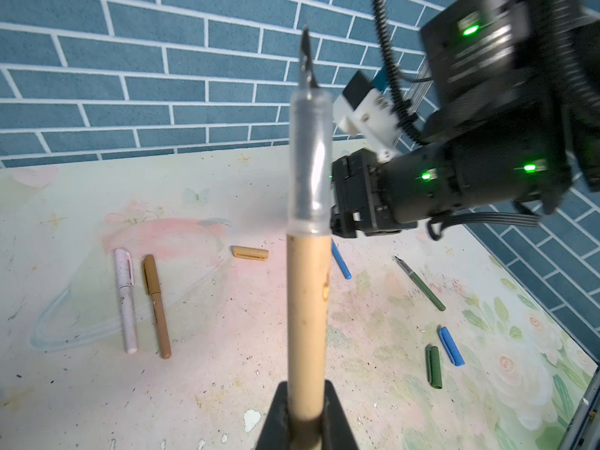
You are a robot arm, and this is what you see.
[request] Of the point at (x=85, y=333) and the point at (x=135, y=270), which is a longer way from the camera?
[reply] point at (x=135, y=270)
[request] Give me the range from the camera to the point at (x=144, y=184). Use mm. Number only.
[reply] 444
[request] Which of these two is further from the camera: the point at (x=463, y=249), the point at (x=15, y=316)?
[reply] point at (x=463, y=249)
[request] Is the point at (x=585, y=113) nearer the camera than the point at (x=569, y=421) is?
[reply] Yes.
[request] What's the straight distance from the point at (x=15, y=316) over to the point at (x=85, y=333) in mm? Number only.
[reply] 76
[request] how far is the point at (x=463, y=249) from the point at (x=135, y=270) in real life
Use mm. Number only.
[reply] 646
